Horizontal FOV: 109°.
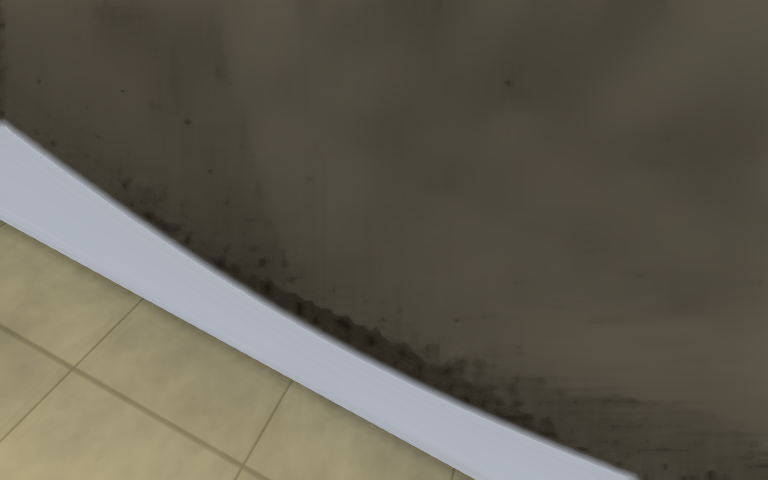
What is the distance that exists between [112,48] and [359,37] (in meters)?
0.168

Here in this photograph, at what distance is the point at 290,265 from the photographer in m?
0.333

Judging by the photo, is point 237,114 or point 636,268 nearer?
point 636,268

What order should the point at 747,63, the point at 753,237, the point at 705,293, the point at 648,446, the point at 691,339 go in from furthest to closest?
the point at 648,446, the point at 691,339, the point at 705,293, the point at 753,237, the point at 747,63

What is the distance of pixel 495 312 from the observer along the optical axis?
8.35 inches

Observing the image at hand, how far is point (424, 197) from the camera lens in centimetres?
14.9

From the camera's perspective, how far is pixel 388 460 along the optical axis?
2.866 ft

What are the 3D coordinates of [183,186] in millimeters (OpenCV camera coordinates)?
(-205, -55, 283)

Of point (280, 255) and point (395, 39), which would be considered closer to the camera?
point (395, 39)

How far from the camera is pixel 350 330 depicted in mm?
464

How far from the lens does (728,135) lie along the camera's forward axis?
7.9cm

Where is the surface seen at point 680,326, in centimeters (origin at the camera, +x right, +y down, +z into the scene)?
(15.3, 4.5, 14.3)

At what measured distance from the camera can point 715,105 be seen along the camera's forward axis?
0.075 metres

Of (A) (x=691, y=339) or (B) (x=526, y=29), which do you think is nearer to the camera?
(B) (x=526, y=29)

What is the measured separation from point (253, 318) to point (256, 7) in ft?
0.432

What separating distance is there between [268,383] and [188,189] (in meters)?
0.843

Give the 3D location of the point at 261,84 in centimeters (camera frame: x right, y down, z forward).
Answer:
(-6.0, -7.6, 13.6)

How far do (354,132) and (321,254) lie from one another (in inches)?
6.12

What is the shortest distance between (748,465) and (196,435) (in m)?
1.112

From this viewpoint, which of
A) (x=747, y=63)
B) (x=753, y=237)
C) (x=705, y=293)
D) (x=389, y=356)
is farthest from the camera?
(x=389, y=356)

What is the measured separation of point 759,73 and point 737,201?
43 mm

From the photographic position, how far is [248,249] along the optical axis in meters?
0.355

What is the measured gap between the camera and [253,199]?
9.36 inches
